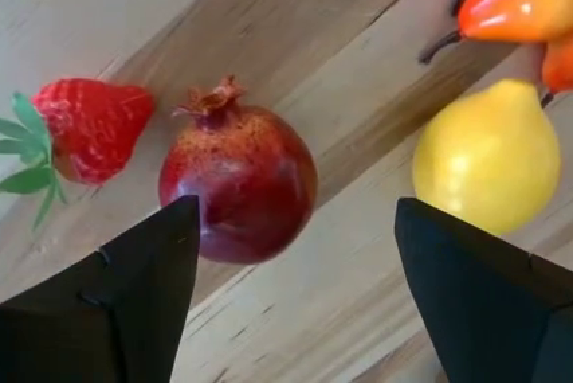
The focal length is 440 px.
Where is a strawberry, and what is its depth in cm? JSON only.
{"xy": [85, 116], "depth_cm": 11.8}
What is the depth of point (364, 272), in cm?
18.5
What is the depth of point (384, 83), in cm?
15.5
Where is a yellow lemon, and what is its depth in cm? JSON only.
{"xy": [487, 152], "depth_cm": 13.2}
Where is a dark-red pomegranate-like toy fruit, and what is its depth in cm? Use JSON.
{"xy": [240, 160], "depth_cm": 11.5}
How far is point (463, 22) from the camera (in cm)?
14.3
